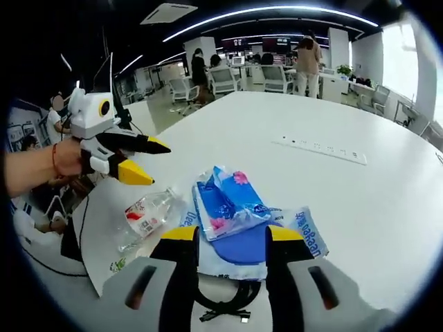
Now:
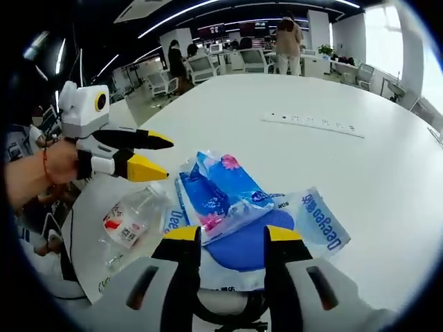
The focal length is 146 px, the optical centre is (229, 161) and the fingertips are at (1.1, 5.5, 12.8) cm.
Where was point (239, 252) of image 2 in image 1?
[239, 249]
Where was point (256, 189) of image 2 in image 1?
[258, 202]
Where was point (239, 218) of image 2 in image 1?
[241, 223]
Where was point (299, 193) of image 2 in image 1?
[294, 210]
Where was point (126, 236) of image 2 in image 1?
[144, 227]
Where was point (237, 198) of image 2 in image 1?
[241, 207]
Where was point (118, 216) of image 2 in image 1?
[140, 209]
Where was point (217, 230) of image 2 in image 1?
[222, 230]
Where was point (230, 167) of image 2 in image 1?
[240, 182]
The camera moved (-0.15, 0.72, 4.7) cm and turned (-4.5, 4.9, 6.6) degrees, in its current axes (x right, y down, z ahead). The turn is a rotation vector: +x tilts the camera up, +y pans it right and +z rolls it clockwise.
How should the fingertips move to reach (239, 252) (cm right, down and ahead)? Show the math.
Same point in image 1: (239, 249)
Lens distortion: noticeable, but triangulation still works here
Without the rotation = (239, 249) rotated by (4.5, -4.9, -6.6) degrees = (235, 233)
Disparity in y = 233 - 252 = -19 px
Pixels from centre = 233 - 161 = 72 px
Depth = (focal length * move down - pixels from centre * move ahead) / disparity = (146 * 0.72 - 72 * 4.7) / (-19) = (105.12 - 338.4) / (-19) = -233.28 / (-19) = 12.3 cm
Right of the camera ≈ 1.0 cm
Down from the camera ≈ 8.9 cm
From the fingertips = (right, down, depth) - fingertips = (1.0, 8.9, 12.3) - (1.1, 5.5, 12.8) = (-0.1, 3.4, -0.5) cm
Is that point where the fingertips would close? no
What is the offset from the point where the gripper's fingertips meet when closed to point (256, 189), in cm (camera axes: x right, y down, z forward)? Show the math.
Same point in image 1: (258, 202)
Lens distortion: small
Without the rotation = (258, 202) rotated by (4.5, -4.9, -6.6) degrees = (249, 187)
Disparity in x = 249 - 256 = -7 px, too small to triangulate
Depth by eye ≈ 19.7 cm
Right of the camera = (x - centre x) * depth / focal length = (256 - 229) * 19.7 / 146 = 3.6 cm
Down from the camera = (y - centre y) * depth / focal length = (189 - 161) * 19.7 / 146 = 3.8 cm
From the fingertips = (right, down, depth) - fingertips = (3.6, 3.8, 19.7) - (1.1, 5.5, 12.8) = (2.5, -1.7, 6.9) cm
Is that point where the fingertips would close? no
